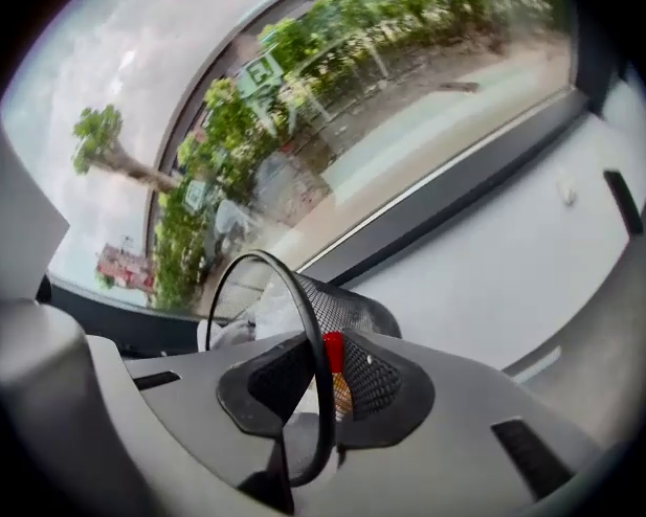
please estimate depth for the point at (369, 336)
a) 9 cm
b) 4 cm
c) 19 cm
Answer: a
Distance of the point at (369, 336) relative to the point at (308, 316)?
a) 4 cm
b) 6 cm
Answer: a
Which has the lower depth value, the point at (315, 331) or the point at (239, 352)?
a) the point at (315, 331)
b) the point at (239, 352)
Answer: b
